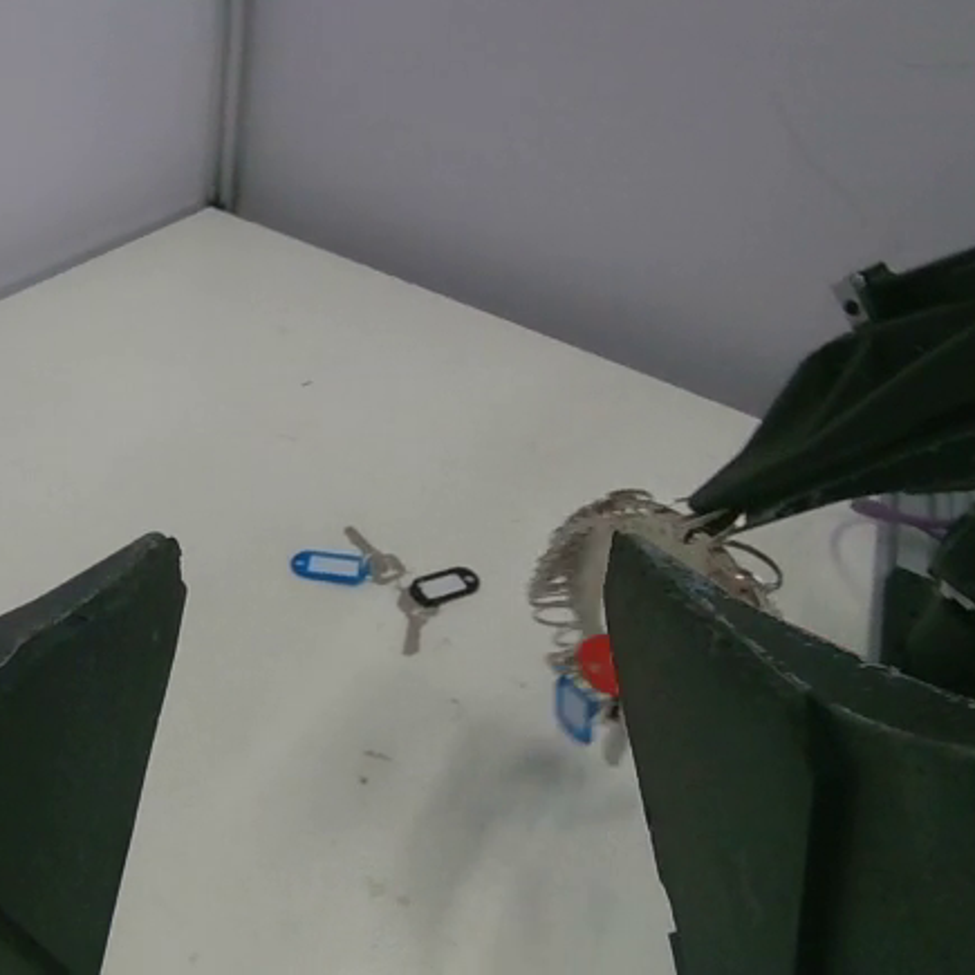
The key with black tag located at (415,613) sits 52.7 centimeters from the camera.
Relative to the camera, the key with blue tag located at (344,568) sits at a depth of 54.2 centimeters.
